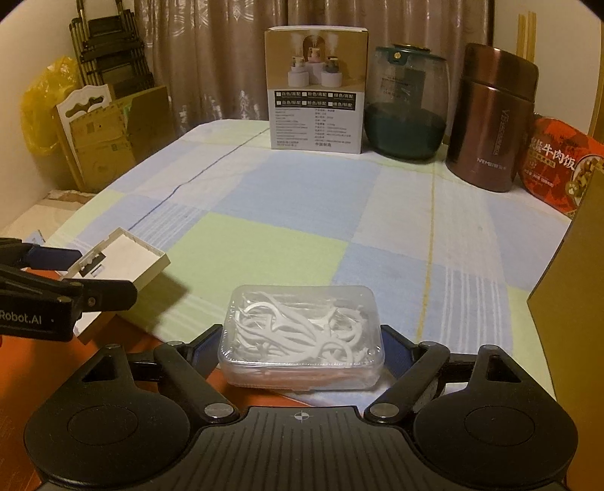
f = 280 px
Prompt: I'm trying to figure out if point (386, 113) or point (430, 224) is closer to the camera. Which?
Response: Point (430, 224)

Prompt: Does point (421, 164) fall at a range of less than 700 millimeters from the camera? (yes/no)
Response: Yes

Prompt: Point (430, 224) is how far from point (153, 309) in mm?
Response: 259 millimeters

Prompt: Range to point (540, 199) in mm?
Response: 304 millimeters

